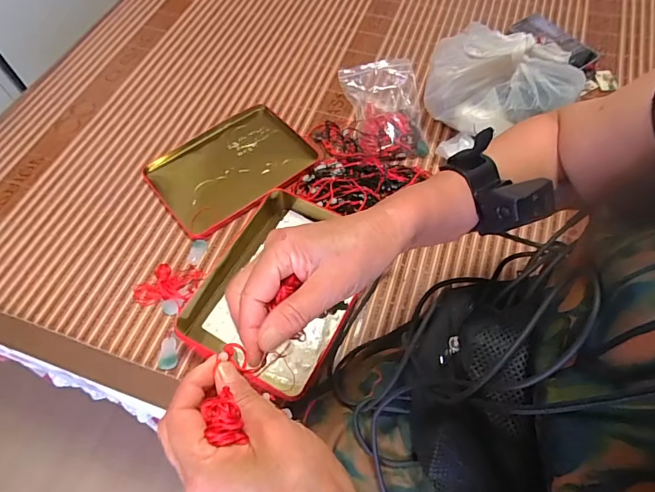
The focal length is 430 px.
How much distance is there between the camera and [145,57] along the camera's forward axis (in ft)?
2.800

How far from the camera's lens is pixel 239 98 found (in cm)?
76.4

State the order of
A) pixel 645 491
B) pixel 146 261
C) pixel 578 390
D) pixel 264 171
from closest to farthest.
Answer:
pixel 645 491 < pixel 578 390 < pixel 146 261 < pixel 264 171

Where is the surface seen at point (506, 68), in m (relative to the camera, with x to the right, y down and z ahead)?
(0.265, -0.262, 0.634)

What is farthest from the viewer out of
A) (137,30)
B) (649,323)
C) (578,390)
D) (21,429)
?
(21,429)

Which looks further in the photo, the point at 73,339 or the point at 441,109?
the point at 441,109

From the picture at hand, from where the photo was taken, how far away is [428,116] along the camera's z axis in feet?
2.363

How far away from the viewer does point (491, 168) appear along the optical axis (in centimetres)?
35.2

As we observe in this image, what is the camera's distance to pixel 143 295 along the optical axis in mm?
584

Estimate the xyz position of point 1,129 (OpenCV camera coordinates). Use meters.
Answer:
(-0.570, -0.203, 0.750)

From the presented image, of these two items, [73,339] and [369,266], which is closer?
[369,266]

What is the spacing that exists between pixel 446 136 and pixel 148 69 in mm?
579

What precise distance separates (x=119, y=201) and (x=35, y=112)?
0.257 metres

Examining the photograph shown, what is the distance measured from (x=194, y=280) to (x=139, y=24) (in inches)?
24.43

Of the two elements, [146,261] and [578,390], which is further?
[146,261]

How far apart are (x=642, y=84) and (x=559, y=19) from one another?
63.6 centimetres

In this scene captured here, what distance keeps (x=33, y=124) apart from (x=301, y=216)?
20.30 inches

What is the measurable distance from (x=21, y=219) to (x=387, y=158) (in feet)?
1.883

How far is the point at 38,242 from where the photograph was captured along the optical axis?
63.9 centimetres

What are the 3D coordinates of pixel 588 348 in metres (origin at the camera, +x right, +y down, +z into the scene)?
(0.160, 0.063, 0.262)

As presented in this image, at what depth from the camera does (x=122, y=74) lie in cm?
82.6

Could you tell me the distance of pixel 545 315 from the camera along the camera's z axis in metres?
0.307

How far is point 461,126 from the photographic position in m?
0.658
